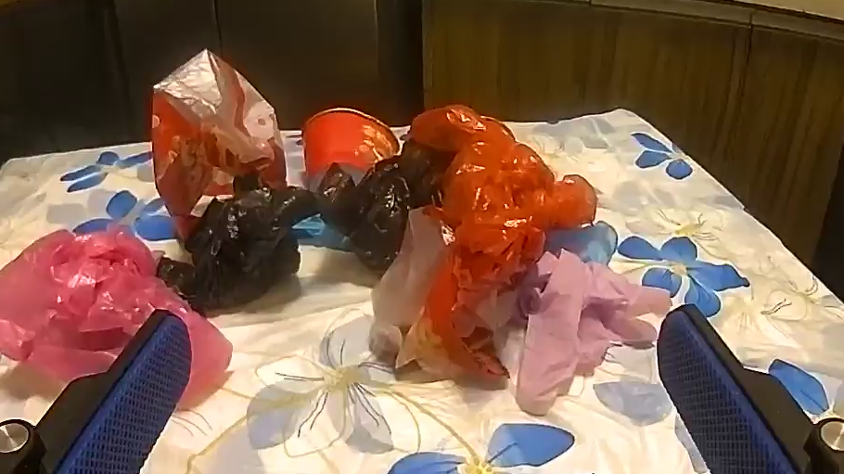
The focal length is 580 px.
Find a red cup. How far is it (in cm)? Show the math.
Location: (344, 136)
Endpoints: (303, 151), (393, 133)
Span in pixels = √((393 − 303)² + (151 − 133)²) = 92 px
True span ≈ 7.6 cm
Distance from the camera = focal length × true span / span in pixels = 580 × 7.6 / 92 = 47.9 cm
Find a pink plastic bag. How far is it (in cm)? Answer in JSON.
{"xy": [71, 300], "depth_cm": 23.4}
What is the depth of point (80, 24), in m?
1.208
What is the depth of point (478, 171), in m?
0.299
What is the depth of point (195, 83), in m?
0.334
